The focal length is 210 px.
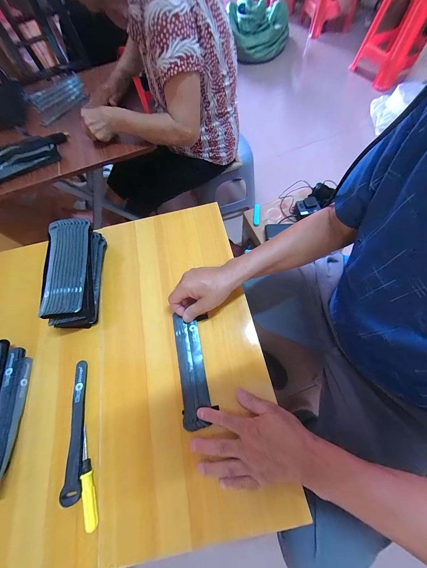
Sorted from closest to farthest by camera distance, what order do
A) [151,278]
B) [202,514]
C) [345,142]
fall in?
1. [202,514]
2. [151,278]
3. [345,142]

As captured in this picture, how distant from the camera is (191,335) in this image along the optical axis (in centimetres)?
39.1

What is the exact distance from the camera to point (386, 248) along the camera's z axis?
0.855 feet

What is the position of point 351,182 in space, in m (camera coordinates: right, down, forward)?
(0.204, -0.150, 0.303)

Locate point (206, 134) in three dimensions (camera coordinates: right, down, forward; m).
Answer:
(-0.024, -0.486, 0.666)

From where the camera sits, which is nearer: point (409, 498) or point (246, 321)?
point (409, 498)

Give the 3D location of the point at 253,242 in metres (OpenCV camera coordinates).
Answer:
(0.164, -0.171, 0.842)

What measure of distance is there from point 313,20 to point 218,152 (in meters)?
2.25

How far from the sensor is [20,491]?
31.4 centimetres

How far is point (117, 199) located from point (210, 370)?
29.46 inches

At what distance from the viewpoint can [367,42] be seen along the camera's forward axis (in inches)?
57.56

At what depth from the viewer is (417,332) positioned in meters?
0.24

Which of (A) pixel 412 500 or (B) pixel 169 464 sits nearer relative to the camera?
(A) pixel 412 500

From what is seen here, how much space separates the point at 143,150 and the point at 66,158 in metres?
0.25

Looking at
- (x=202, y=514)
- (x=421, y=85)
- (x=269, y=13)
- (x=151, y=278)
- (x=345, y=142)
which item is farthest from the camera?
(x=269, y=13)

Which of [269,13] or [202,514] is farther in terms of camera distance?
[269,13]

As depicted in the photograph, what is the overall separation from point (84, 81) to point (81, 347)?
35.85 inches

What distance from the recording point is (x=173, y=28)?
424 mm

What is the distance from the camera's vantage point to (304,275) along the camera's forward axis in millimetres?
552

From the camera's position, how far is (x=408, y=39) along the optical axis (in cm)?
123.7

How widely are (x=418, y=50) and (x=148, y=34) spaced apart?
1.96 meters

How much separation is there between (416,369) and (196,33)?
2.447 ft

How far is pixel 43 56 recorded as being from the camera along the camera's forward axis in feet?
5.75
